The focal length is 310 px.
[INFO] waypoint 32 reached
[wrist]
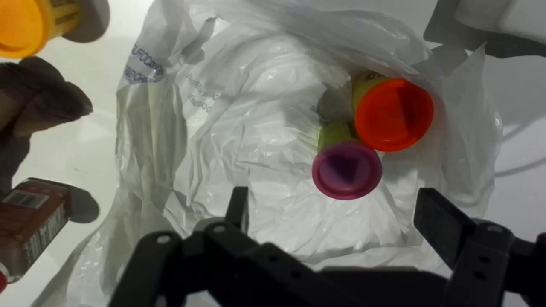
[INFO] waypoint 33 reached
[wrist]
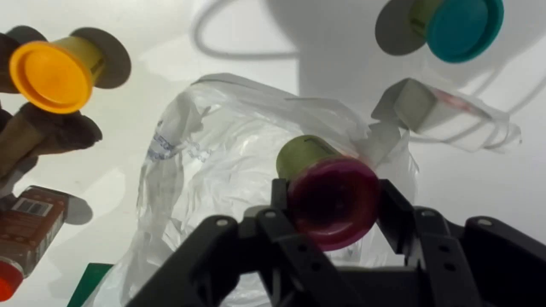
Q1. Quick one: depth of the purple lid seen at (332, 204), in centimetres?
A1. The depth of the purple lid seen at (332, 204) is 16.3 centimetres.

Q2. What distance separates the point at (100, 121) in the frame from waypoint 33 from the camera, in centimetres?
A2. The distance between the lens and the point at (100, 121) in the frame from waypoint 33 is 30.3 centimetres.

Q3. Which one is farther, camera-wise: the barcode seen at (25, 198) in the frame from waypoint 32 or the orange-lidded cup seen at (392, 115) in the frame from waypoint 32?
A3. Of the barcode seen at (25, 198) in the frame from waypoint 32 and the orange-lidded cup seen at (392, 115) in the frame from waypoint 32, the camera is farther from the barcode.

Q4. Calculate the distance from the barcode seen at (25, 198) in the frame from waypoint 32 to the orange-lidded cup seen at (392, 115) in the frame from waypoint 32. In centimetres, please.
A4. The straight-line distance between the barcode seen at (25, 198) in the frame from waypoint 32 and the orange-lidded cup seen at (392, 115) in the frame from waypoint 32 is 31.2 centimetres.

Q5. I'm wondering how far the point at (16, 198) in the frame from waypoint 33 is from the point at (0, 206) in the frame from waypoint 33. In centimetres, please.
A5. The vector from the point at (0, 206) in the frame from waypoint 33 to the point at (16, 198) in the frame from waypoint 33 has a length of 2.2 centimetres.

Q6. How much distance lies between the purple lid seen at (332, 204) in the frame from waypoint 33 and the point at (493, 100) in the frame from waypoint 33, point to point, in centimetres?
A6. The distance separating the purple lid seen at (332, 204) in the frame from waypoint 33 and the point at (493, 100) in the frame from waypoint 33 is roughly 26.3 centimetres.

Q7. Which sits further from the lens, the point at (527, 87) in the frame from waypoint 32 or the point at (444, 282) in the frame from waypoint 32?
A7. Between the point at (444, 282) in the frame from waypoint 32 and the point at (527, 87) in the frame from waypoint 32, the greater distance from the camera belongs to the point at (527, 87) in the frame from waypoint 32.

